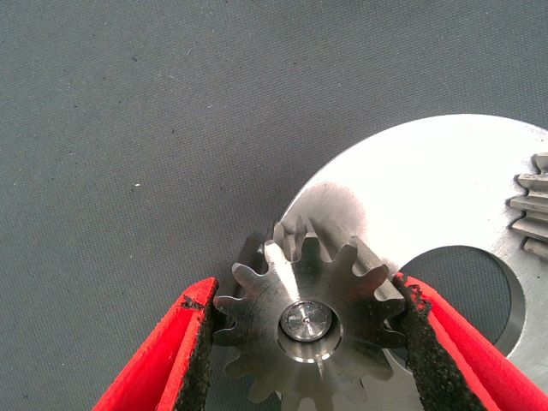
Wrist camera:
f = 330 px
In camera coordinates, the smaller gear at pixel x=307, y=322 has a depth of 0.085 meters.
The depth at the round metal plate at pixel x=428, y=187 is 0.108 meters.
Seen from the camera, point x=142, y=252 lies further off than point x=199, y=312 by about 0.035 meters.
